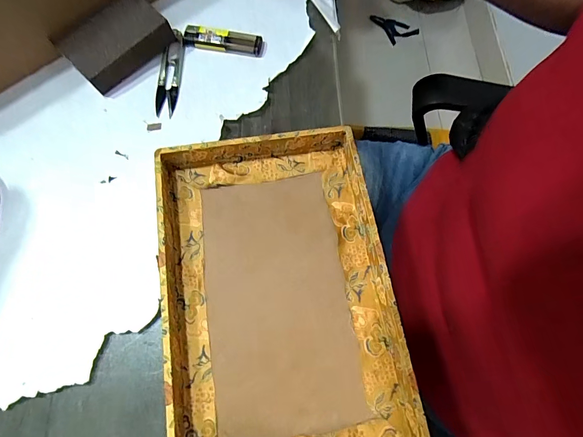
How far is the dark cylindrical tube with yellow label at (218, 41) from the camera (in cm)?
36.4
